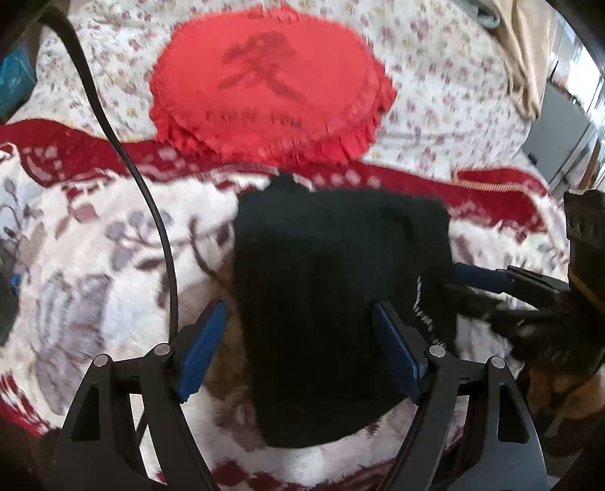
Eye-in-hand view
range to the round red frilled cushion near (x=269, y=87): 10 in.
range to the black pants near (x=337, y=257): 6 in.
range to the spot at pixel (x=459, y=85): 17 in.
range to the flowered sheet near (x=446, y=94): 17 in.
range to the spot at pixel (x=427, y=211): 7 in.
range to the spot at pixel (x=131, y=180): 9 in.
